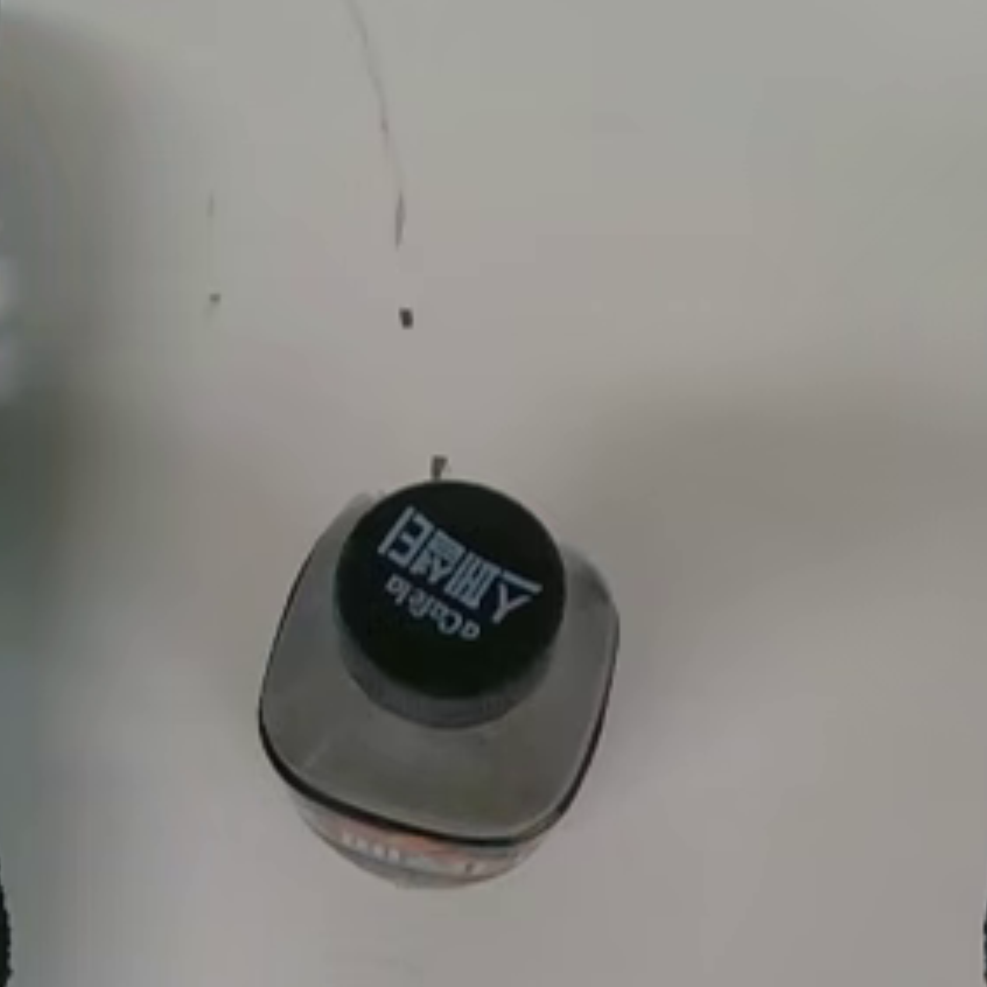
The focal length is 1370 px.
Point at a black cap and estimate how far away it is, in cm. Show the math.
Position in the image: (446, 575)
Endpoints: (403, 717), (489, 487)
Apparent span = sqrt((489 - 403)^2 + (717 - 487)^2) = 246 px
Real span: about 4.1 cm
Distance from the camera = focal length * real span / apparent span = 1370 * 4.1 / 246 = 22.8 cm
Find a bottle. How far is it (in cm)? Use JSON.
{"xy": [432, 708], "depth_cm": 22.1}
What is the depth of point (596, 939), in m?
0.379
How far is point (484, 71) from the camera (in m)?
0.451
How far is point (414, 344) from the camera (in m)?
0.421
